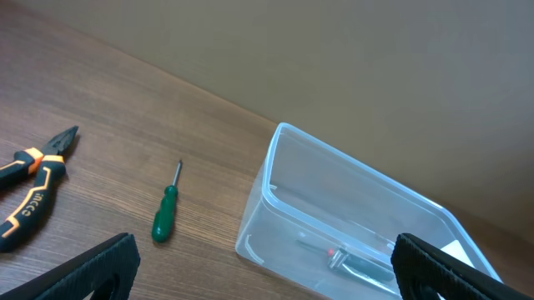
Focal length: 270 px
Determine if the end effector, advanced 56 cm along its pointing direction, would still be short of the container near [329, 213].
no
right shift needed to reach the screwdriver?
no
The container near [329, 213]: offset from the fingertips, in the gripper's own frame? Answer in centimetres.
Shift 10 cm to the right, 21 cm down and 28 cm forward.
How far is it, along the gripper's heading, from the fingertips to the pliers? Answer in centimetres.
The pliers are 15 cm ahead.
